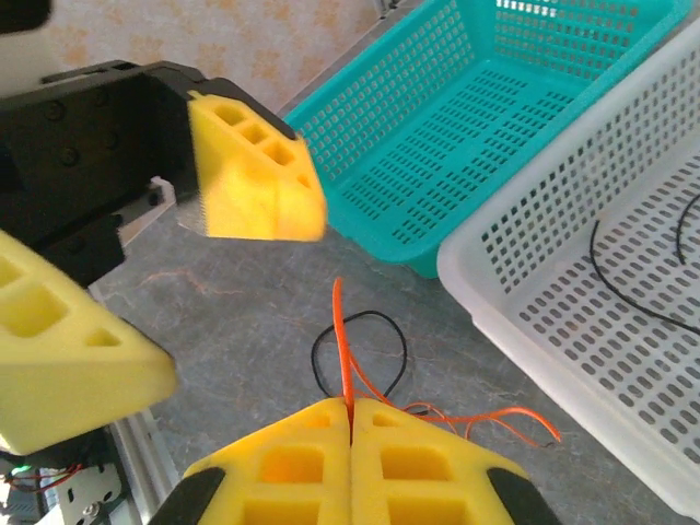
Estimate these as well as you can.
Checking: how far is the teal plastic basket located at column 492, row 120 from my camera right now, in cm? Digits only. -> 50.1
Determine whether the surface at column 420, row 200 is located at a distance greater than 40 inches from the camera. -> no
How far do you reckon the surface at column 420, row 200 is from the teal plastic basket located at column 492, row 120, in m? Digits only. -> 0.134
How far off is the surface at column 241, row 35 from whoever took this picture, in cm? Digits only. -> 66.3
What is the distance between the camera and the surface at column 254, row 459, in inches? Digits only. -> 2.6
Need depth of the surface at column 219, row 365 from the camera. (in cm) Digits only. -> 46.8
